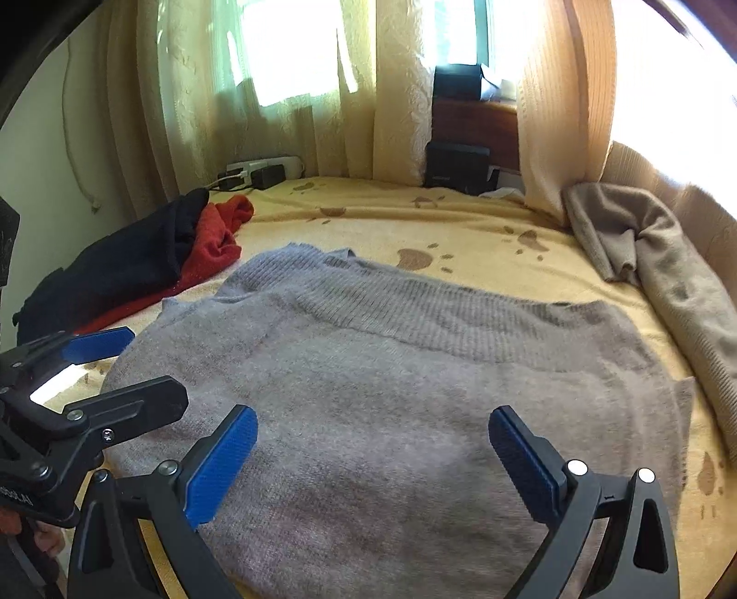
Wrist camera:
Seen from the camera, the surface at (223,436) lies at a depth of 3.1 in.
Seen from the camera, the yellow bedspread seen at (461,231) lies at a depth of 12.2 in.
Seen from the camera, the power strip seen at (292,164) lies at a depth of 20.2 in.
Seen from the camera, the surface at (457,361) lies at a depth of 6.3 in.
